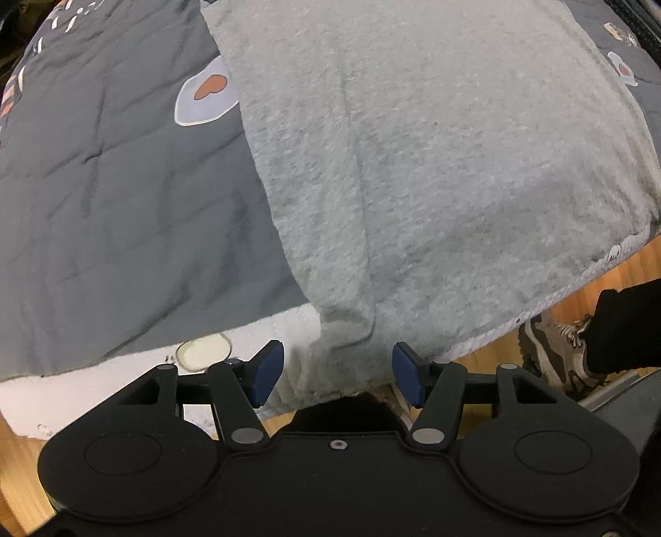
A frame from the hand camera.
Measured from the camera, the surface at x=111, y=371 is 17.7 centimetres away.
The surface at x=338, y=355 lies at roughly 17.5 centimetres from the camera.
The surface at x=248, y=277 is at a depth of 17.4 centimetres.
